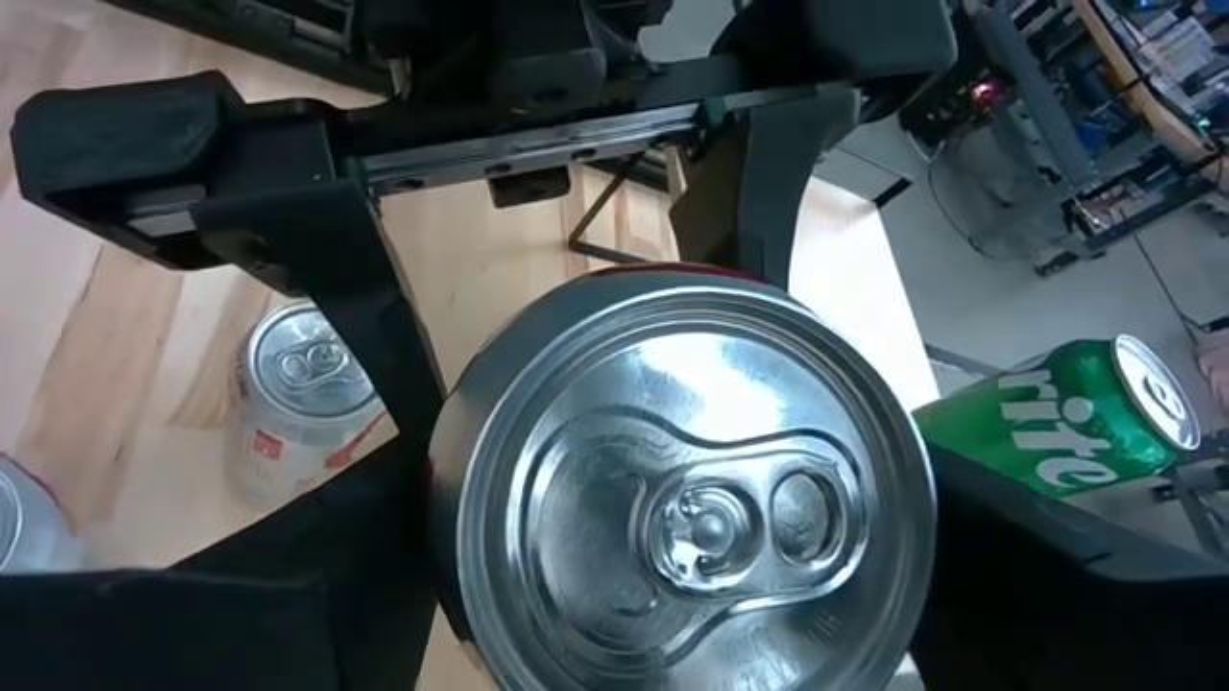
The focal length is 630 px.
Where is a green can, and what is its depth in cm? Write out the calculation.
Position in the image: (1078, 423)
Opposite edges: (1030, 361), (1087, 490)
Size in the image = sqrt((1087 - 1030)^2 + (490 - 361)^2) = 141 px
Actual size: about 6.1 cm
Distance from the camera = focal length * actual size / size in the image = 630 * 6.1 / 141 = 27.3 cm
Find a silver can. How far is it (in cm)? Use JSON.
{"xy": [684, 488], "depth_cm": 6.6}
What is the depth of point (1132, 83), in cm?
241.6
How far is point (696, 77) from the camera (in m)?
0.14
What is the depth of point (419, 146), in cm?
12.9
